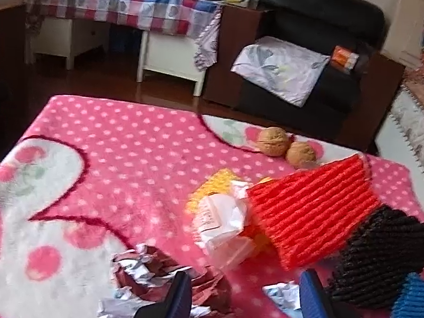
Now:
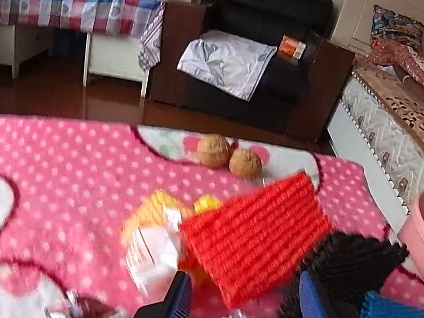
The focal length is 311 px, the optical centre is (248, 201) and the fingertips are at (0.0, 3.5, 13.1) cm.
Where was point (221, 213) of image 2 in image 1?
[285, 184]
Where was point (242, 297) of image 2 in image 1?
[300, 258]
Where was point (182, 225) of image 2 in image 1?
[250, 191]
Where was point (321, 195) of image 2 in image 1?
[371, 186]
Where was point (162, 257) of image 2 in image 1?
[229, 221]
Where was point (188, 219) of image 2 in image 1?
[257, 186]
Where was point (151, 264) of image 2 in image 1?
[218, 226]
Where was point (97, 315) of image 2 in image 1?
[164, 266]
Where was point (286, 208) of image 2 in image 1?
[343, 185]
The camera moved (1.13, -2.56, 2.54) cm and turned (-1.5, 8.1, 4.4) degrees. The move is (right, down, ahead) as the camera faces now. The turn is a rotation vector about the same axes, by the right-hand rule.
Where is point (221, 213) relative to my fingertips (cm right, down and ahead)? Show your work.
Match in image 1: (285, 184)
Lens distortion: small
Corrected for the turn = (285, 184) rotated by (1.5, -8.1, -4.4) degrees = (239, 175)
Disparity in y = 175 − 213 = -38 px
Pixels from centre = 175 − 201 = -26 px
Depth = (focal length × move down − pixels from centre × move ahead) ÷ disparity = (311 × (-2.56) − (-26) × 2.54) ÷ (-38) = (-796.16 − (-66.04)) ÷ (-38) = -730.12 ÷ (-38) = 19.2 cm
Right of the camera = (x − centre x) × depth ÷ focal length = (221 − 248) × 19.2 ÷ 311 = -1.7 cm
Down from the camera = (y − centre y) × depth ÷ focal length = (213 − 201) × 19.2 ÷ 311 = 0.7 cm
From the fingertips = (right, down, depth) − fingertips = (-1.7, 0.7, 19.2) − (0.0, 3.5, 13.1) = (-1.7, -2.8, 6.1) cm
Between the fingers? no
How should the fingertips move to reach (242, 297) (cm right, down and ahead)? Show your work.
Match in image 1: (300, 258)
Lens distortion: small
Corrected for the turn = (300, 258) rotated by (1.5, -8.1, -4.4) degrees = (259, 246)
Disparity in y = 246 − 297 = -51 px
Pixels from centre = 246 − 201 = 45 px
Depth = (focal length × move down − pixels from centre × move ahead) ÷ disparity = (311 × (-2.56) − 45 × 2.54) ÷ (-51) = (-796.16 − 114.3) ÷ (-51) = -910.46 ÷ (-51) = 17.9 cm
Right of the camera ≈ -0.3 cm
Down from the camera ≈ 5.7 cm
From the fingertips = (right, down, depth) − fingertips = (-0.3, 5.7, 17.9) − (0.0, 3.5, 13.1) = (-0.3, 2.2, 4.8) cm
Between the fingers? no
